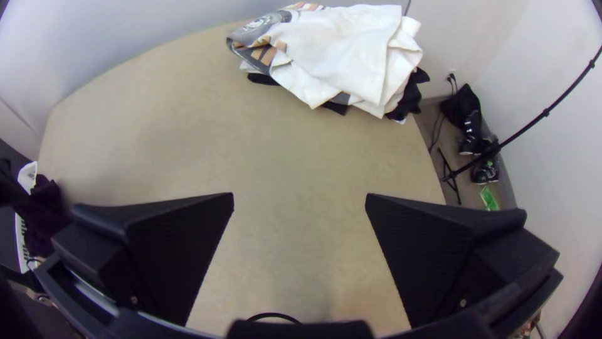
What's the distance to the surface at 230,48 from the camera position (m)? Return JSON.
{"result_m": 0.344}
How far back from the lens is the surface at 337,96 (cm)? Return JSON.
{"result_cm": 31.7}
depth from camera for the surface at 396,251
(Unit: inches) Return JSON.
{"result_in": 2.9}
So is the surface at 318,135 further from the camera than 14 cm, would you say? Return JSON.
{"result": true}
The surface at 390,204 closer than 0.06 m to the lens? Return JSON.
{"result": false}
